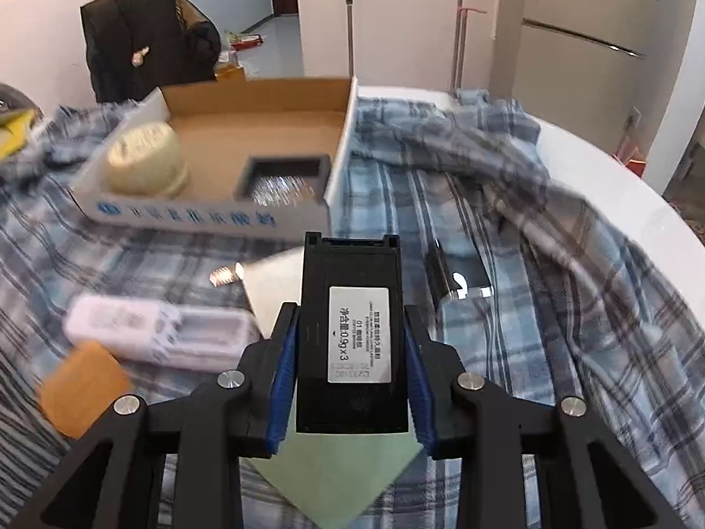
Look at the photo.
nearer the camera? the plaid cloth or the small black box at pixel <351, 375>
The small black box

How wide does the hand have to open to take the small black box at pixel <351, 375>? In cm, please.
3.2 centimetres

